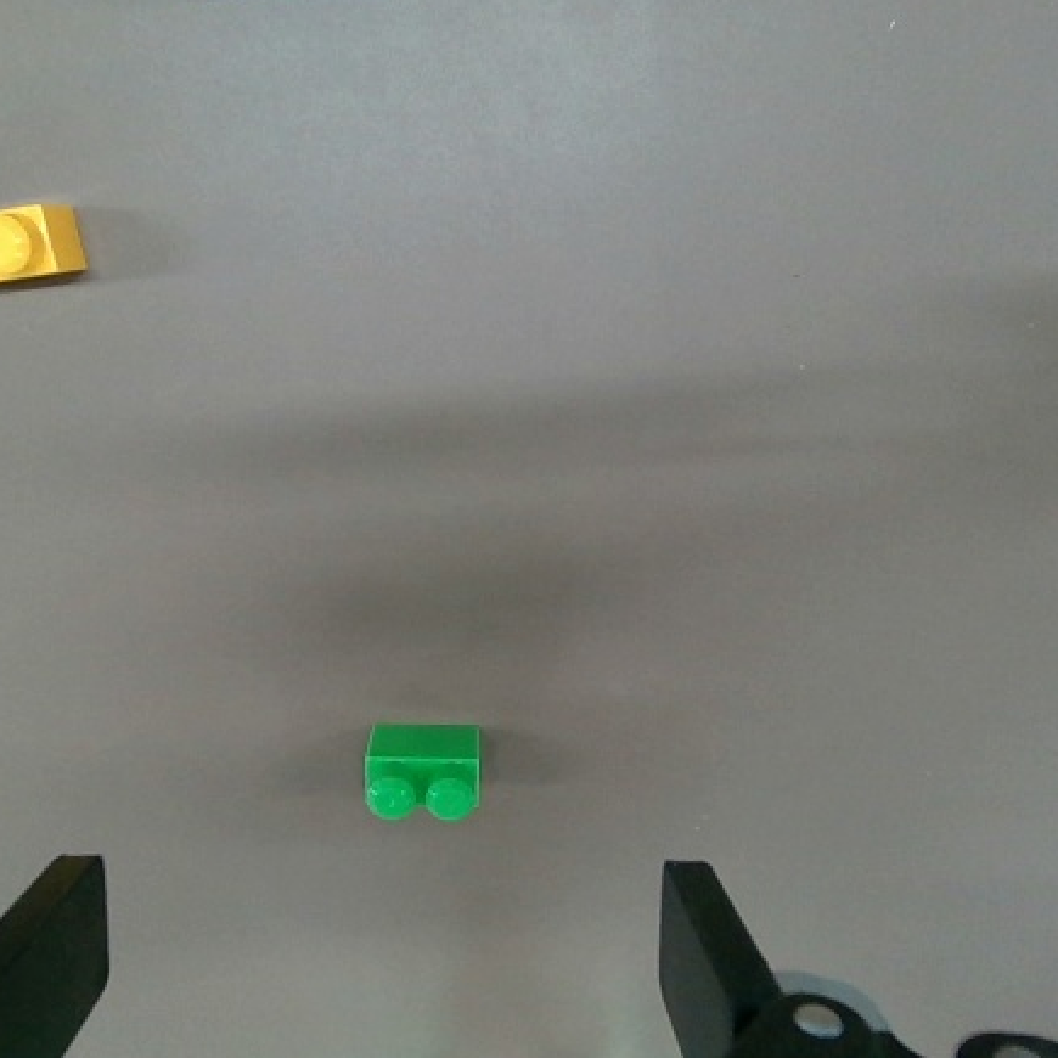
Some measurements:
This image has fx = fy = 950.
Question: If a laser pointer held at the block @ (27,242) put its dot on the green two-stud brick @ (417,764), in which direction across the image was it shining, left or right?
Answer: Right

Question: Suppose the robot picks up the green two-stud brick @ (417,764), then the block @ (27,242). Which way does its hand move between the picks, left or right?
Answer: Left

